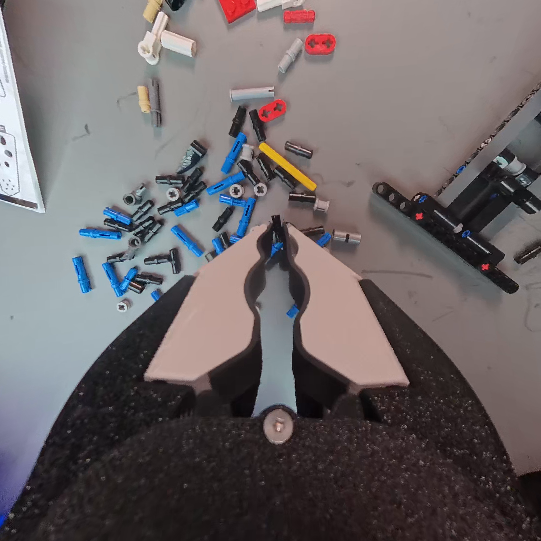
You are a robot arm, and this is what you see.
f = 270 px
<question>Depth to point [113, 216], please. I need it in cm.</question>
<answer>Its depth is about 16.3 cm.</answer>
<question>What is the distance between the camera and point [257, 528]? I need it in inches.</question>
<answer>It's 1.7 in away.</answer>
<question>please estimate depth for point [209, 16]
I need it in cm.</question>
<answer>It's 13.1 cm away.</answer>
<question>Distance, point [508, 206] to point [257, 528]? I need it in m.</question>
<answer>Roughly 0.178 m.</answer>
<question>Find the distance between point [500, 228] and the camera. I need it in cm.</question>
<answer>I'd estimate 14.3 cm.</answer>
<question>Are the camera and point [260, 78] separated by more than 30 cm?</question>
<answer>nope</answer>
